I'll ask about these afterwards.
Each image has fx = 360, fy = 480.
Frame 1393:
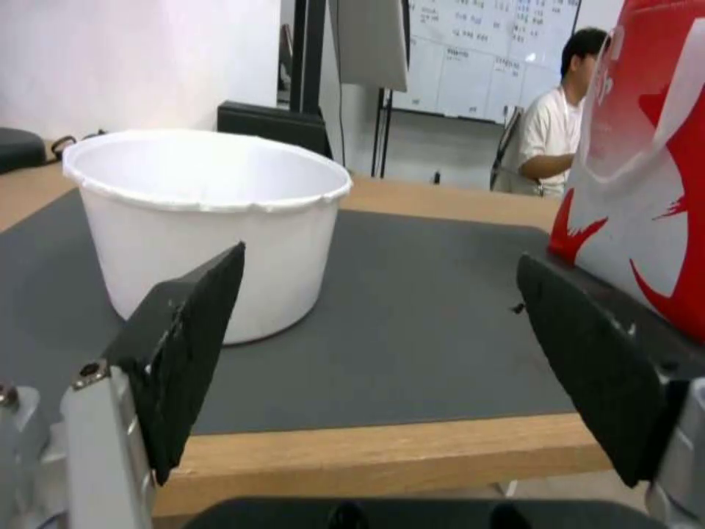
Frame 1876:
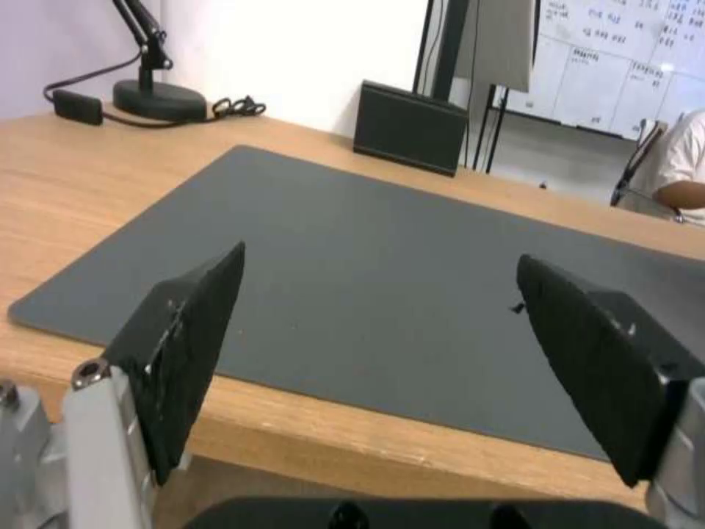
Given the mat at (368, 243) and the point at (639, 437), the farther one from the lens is the mat at (368, 243).
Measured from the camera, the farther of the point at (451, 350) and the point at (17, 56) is the point at (17, 56).
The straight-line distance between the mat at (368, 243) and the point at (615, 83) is 3001 mm.
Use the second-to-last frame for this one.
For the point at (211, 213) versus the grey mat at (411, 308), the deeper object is the grey mat at (411, 308).
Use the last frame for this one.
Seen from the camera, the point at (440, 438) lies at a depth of 216 mm.
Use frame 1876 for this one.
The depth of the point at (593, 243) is 556 mm.
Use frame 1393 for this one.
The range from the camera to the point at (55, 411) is 227 mm.
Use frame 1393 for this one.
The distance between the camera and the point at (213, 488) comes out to 220 mm.
